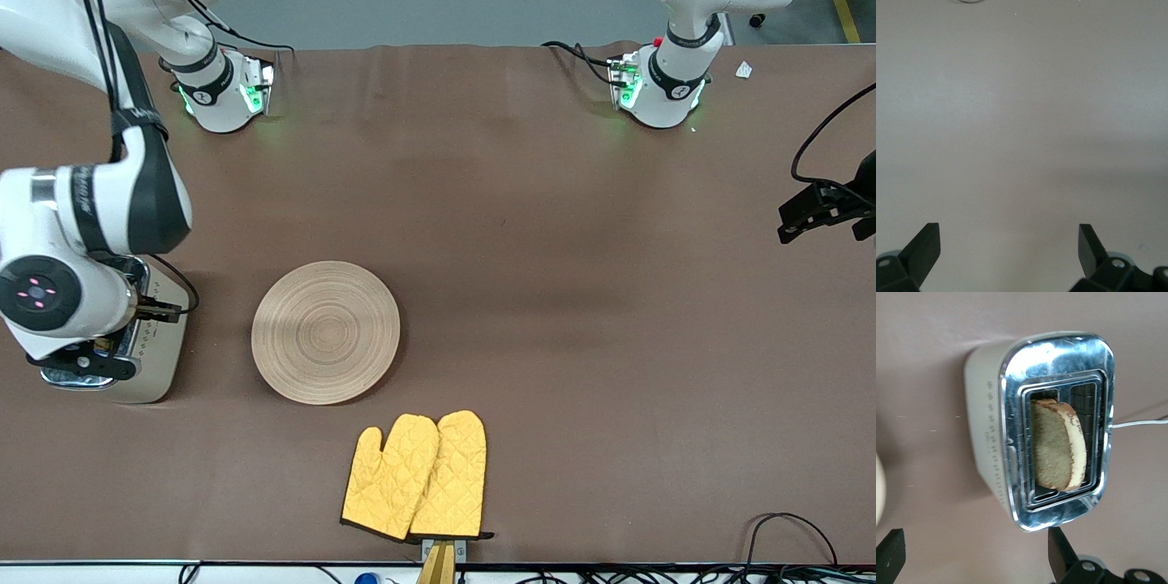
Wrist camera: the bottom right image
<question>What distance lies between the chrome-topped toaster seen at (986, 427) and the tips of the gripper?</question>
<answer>It's 6.7 in.</answer>
